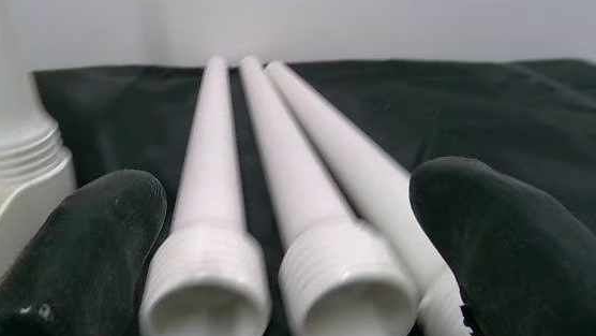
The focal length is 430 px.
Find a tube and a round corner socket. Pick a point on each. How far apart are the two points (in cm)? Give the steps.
Tube: pixel (344, 317), depth ≈ 19.2 cm
Round corner socket: pixel (206, 306), depth ≈ 19.5 cm
Offset across the image ≈ 6.2 cm
Depth offset = 19.5 − 19.2 = 0.3 cm
Total distance = √(offset across the image² + depth offset²) = √(6.2² + 0.3²) = 6.2 cm
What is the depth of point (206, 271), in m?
0.162
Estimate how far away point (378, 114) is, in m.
0.413
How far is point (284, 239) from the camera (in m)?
0.208
